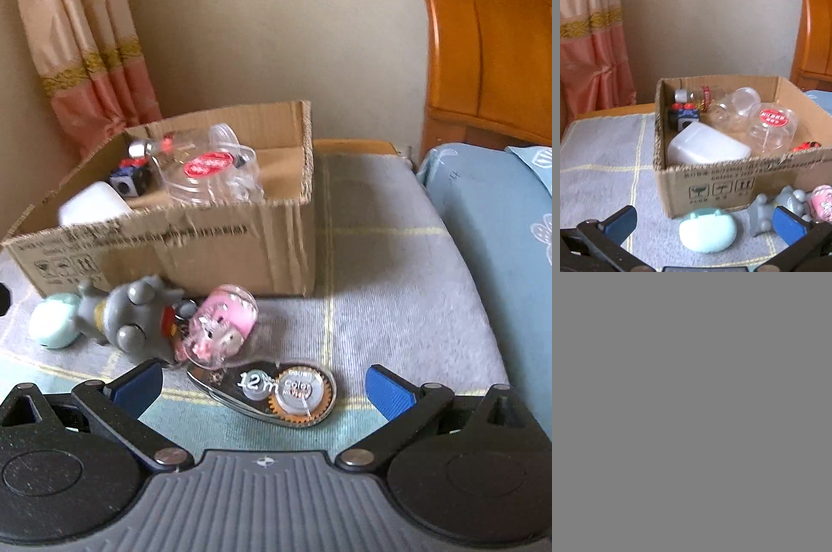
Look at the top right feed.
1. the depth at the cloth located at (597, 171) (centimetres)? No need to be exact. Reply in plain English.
Looking through the camera, the cloth located at (597, 171) is about 28 centimetres away.
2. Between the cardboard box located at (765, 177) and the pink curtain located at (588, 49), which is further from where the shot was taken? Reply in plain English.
Checking the pink curtain located at (588, 49) against the cardboard box located at (765, 177), the farther from the camera turns out to be the pink curtain.
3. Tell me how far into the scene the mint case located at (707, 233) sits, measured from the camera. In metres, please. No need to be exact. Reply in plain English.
The mint case located at (707, 233) has a depth from the camera of 0.21 metres.
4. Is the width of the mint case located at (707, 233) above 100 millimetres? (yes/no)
No
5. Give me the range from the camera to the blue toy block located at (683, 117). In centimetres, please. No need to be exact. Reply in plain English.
The blue toy block located at (683, 117) lies at roughly 32 centimetres from the camera.
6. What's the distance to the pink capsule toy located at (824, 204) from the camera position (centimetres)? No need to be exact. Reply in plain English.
The distance from the camera to the pink capsule toy located at (824, 204) is 23 centimetres.
